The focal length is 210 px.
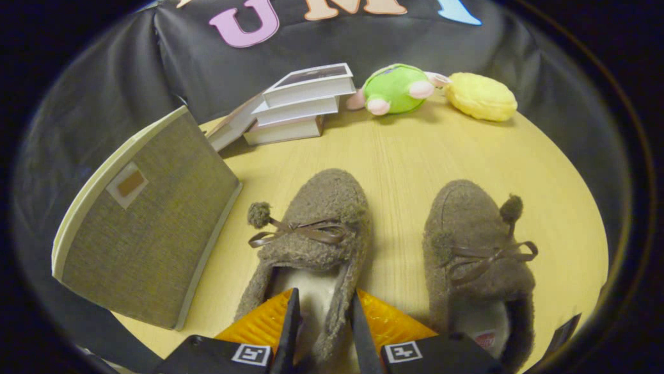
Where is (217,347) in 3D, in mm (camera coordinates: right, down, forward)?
(-47, 72, 50)

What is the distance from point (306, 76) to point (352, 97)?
115 millimetres

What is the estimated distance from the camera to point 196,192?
0.23 m

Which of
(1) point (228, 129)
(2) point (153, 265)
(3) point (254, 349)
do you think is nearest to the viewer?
(3) point (254, 349)

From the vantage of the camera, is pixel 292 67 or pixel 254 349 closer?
pixel 254 349

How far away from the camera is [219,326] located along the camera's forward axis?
0.499 feet

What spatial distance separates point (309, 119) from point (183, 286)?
0.36 metres

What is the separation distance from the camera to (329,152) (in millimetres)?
346

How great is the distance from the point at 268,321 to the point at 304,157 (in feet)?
0.98

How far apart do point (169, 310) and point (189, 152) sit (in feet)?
0.73

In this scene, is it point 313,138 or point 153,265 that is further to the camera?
point 313,138

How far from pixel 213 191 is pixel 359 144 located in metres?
0.24

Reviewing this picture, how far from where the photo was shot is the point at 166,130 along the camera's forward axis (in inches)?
7.03

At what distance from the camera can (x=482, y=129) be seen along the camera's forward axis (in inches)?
12.62

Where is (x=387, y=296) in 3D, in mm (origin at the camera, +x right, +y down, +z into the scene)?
(51, 110, 158)

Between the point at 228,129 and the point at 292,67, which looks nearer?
the point at 228,129

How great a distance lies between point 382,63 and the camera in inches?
24.01

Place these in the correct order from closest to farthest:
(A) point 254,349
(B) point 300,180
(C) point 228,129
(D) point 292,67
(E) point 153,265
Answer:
1. (A) point 254,349
2. (E) point 153,265
3. (B) point 300,180
4. (C) point 228,129
5. (D) point 292,67

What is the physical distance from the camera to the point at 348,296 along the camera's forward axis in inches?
4.73

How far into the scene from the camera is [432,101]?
43.2 cm

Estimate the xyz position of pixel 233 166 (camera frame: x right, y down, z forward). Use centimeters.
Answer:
(-19.6, -5.1, 38.6)

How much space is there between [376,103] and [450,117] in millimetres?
162

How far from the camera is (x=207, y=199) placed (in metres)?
0.25
